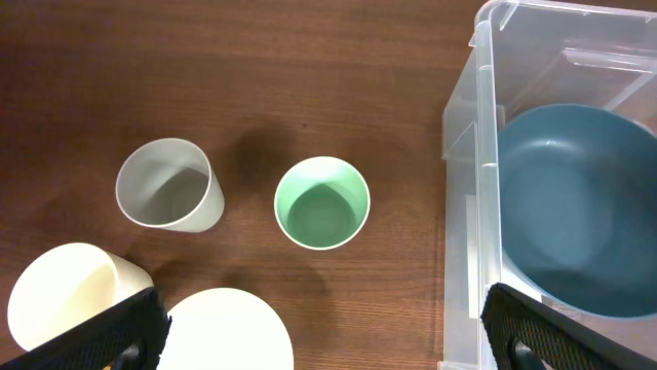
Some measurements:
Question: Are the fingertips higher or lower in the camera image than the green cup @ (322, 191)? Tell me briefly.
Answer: In the camera image, the fingertips appear lower than the green cup @ (322, 191).

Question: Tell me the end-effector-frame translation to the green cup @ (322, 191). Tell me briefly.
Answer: Go 0.6 cm left, 8.3 cm down and 23.2 cm forward.

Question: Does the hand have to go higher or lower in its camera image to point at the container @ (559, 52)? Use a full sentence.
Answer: It has to go up to point at the container.

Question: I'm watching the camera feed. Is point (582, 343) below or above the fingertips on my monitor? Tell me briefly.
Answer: Point (582, 343) appears below the fingertips in the image.

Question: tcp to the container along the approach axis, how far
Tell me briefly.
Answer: 25.4 cm.

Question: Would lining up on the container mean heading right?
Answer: Yep.

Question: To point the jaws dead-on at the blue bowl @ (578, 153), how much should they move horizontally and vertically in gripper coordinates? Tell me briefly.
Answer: The gripper should go 27.7 cm right and 5.7 cm down.

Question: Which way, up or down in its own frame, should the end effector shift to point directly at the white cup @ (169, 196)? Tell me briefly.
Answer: The gripper should go down.

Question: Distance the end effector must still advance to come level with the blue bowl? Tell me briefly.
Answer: That'd be 27.6 cm.

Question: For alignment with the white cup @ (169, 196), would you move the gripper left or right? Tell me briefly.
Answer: From what I can see, left.

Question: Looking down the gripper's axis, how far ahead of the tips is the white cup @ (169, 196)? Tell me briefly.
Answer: Looks like 22.9 cm.

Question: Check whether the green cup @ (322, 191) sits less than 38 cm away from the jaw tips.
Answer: Yep.

